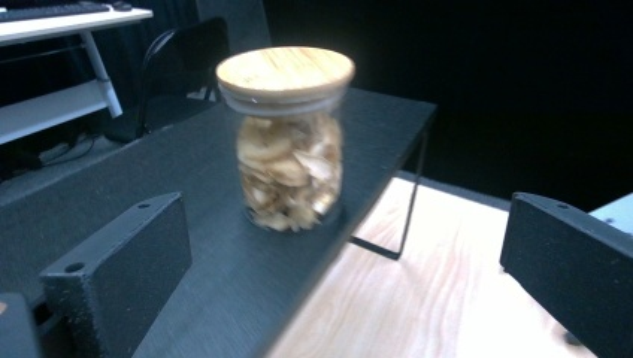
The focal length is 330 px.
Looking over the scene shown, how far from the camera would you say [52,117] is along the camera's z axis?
1.57 metres

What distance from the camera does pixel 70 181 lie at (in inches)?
9.86

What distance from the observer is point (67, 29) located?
1327 mm

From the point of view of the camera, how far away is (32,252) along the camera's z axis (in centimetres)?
19.6

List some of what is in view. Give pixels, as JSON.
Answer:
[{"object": "jar", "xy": [290, 146]}]

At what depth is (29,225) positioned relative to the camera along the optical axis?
21.3 centimetres

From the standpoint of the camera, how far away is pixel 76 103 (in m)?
1.66

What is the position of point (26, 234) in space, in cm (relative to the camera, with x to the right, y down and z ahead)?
(-18.7, 3.6, 20.7)

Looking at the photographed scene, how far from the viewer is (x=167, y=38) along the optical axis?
3.213 feet

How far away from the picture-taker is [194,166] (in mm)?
274
